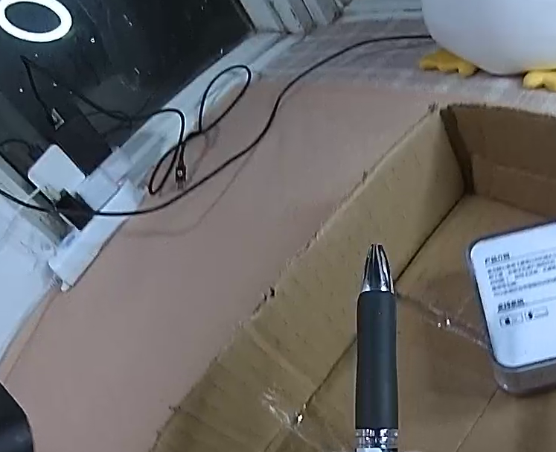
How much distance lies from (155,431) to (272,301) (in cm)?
13.7

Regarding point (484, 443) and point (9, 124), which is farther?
point (9, 124)

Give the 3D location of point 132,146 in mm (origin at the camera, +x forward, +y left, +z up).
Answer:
(548, 181, 105)

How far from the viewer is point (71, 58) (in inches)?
19.23

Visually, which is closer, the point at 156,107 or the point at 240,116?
the point at 240,116

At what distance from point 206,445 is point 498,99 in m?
0.302

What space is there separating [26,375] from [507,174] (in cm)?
44.8

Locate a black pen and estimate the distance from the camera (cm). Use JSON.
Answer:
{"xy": [377, 346], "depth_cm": 11.8}

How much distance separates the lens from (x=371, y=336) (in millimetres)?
119

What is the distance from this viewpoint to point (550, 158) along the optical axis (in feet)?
0.633

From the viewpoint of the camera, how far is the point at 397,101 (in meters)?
0.365

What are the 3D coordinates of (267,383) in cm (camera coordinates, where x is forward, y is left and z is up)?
(19.7, 0.6, -7.0)

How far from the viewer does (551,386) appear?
0.148 meters

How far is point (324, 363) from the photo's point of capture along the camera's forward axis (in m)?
0.216

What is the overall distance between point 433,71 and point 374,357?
332mm

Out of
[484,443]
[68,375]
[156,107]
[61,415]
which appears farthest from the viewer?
[156,107]

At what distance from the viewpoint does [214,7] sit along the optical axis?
0.585 metres

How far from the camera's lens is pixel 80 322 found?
39.4cm
